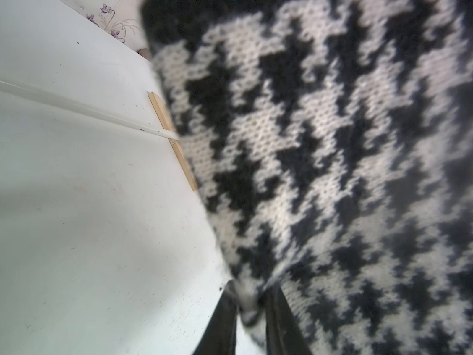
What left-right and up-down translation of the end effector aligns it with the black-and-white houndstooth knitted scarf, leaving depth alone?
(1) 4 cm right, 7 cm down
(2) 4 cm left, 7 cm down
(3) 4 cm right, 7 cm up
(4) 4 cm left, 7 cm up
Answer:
(3)
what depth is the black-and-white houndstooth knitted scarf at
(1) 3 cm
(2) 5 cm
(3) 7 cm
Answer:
(3)
